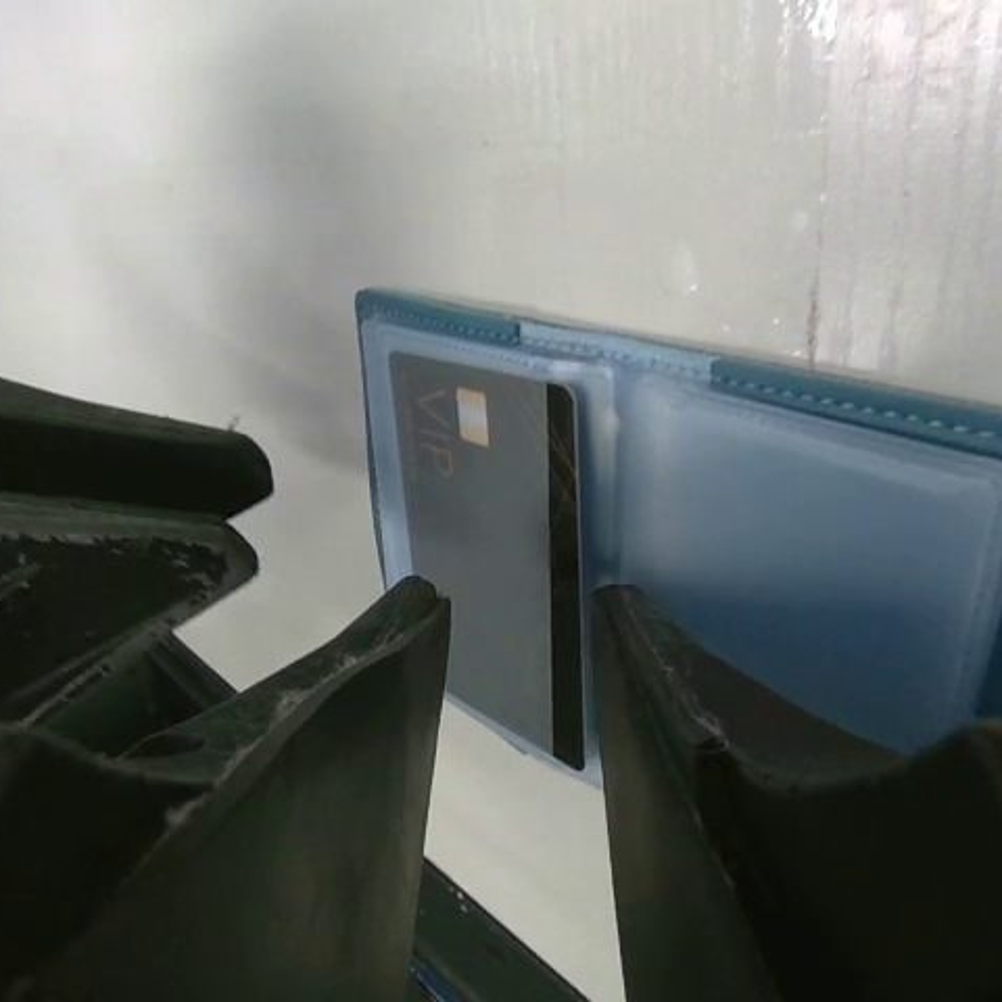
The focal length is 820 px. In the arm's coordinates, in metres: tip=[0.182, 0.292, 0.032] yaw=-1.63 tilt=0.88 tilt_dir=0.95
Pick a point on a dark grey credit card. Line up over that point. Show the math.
Dark grey credit card: pixel (487, 439)
Where the gripper would land: (577, 565)
Error right in the image ~ -0.025 m
Error up in the image ~ 0.019 m
Image right, in the arm's axes = (cos(yaw), sin(yaw)) = (cos(-1.63), sin(-1.63)) = (-0.059, -0.998)
Image up, in the arm's axes = (-sin(yaw), cos(yaw)) = (0.998, -0.059)
Move = error right * image right + error up * image up = -0.025 * (-0.059, -0.998) + 0.019 * (0.998, -0.059) = (0.020, 0.024) m
New position = tip + move = (0.182, 0.292) + (0.020, 0.024) = (0.202, 0.316) m
Length of the move = sqrt(0.020**2 + 0.024**2) = 0.031 m
Lined up already (within 0.02 m)? 0.031 >= 0.02, so no
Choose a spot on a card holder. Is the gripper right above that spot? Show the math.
Card holder: pixel (896, 554)
Where the gripper would land: (577, 565)
Error right in the image ~ 0.057 m
Error up in the image ~ 0.023 m
Image right, in the arm's axes = (cos(yaw), sin(yaw)) = (cos(-1.63), sin(-1.63)) = (-0.059, -0.998)
Image up, in the arm's axes = (-sin(yaw), cos(yaw)) = (0.998, -0.059)
Move = error right * image right + error up * image up = 0.057 * (-0.059, -0.998) + 0.023 * (0.998, -0.059) = (0.020, -0.058) m
New position = tip + move = (0.182, 0.292) + (0.020, -0.058) = (0.202, 0.234) m
Length of the move = sqrt(0.020**2 + (-0.058)**2) = 0.061 m
Lined up (within 0.02 m)? 0.061 >= 0.02, so no
